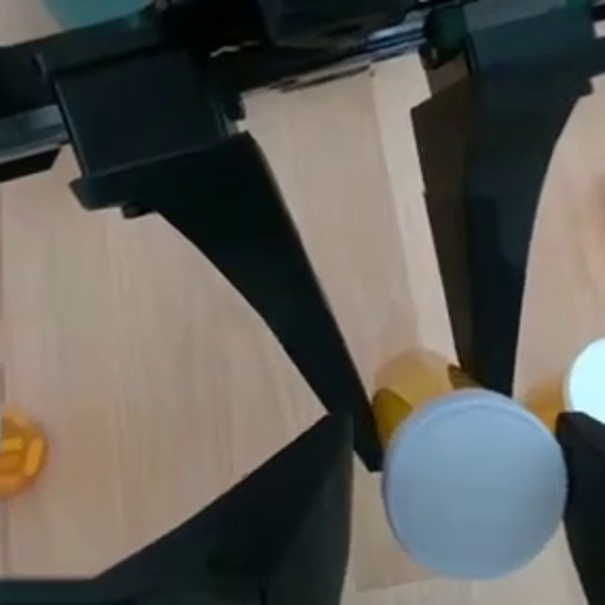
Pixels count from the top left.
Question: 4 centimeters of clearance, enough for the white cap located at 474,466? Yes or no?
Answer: yes

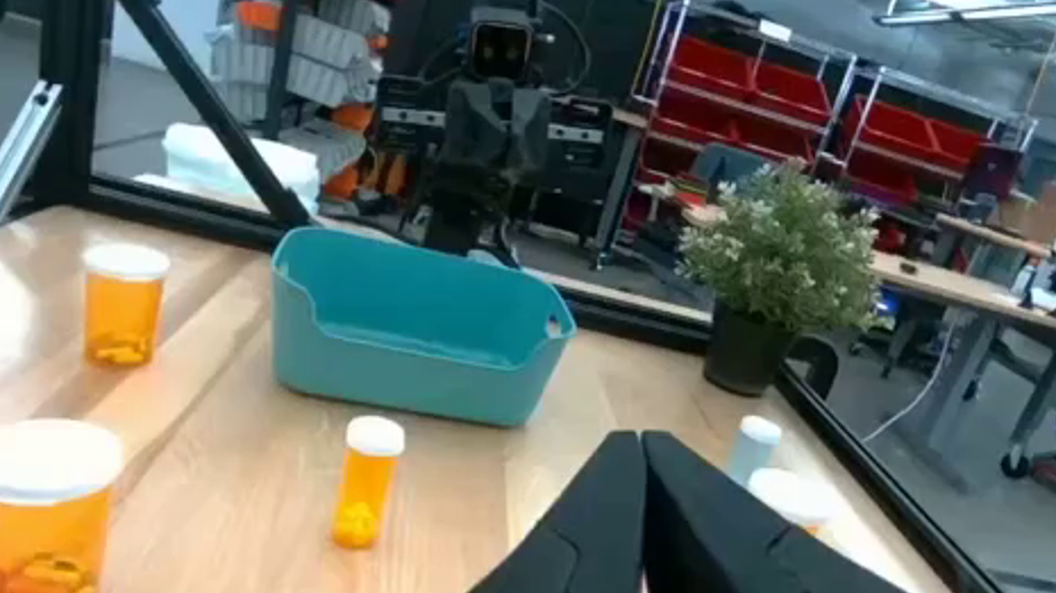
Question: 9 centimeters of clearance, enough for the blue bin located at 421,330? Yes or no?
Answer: no

